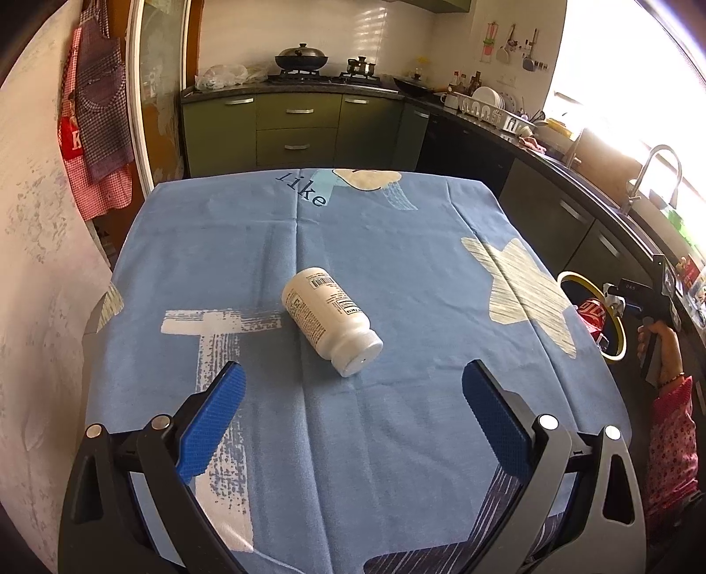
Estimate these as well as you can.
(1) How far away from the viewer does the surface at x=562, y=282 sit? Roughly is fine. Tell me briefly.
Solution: The surface at x=562, y=282 is at a depth of 455 millimeters.
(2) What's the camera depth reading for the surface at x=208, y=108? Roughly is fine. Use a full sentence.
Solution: The z-distance from the camera to the surface at x=208, y=108 is 1014 millimeters.
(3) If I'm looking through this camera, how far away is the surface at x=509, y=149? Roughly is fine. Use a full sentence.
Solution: The camera's distance to the surface at x=509, y=149 comes out to 815 millimeters.
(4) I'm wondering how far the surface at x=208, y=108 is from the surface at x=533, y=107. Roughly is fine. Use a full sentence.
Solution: From the surface at x=533, y=107 to the surface at x=208, y=108 it is 1769 millimeters.
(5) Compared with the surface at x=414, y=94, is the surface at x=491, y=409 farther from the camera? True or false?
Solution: false
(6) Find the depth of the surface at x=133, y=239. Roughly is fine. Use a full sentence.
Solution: From the lens, the surface at x=133, y=239 is about 271 millimeters away.
